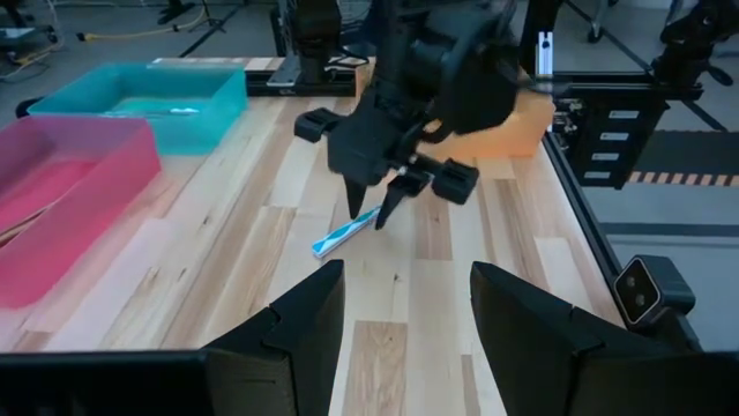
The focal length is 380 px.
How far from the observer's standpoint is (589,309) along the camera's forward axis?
331 mm

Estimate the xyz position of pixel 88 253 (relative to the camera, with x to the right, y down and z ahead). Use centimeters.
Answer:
(-30.9, 4.6, 40.1)

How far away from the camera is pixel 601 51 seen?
9.752 feet

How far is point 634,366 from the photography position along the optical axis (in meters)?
0.05

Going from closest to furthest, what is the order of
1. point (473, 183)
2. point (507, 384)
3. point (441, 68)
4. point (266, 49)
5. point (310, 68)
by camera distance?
1. point (507, 384)
2. point (441, 68)
3. point (473, 183)
4. point (310, 68)
5. point (266, 49)

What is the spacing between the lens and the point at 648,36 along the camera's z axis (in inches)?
120.97

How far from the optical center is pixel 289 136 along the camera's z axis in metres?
0.57

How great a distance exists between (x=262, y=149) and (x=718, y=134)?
2.62 meters

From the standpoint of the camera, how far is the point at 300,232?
415 mm

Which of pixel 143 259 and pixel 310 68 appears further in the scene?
pixel 310 68

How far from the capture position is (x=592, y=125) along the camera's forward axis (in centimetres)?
65.1

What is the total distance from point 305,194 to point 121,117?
262 mm

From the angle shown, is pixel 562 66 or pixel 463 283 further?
pixel 562 66

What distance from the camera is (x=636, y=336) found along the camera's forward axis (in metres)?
0.06

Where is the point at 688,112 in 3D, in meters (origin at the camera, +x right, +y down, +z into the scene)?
(1.989, -0.623, 2.332)

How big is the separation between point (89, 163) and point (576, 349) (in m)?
0.65

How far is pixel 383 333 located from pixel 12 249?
0.34 meters
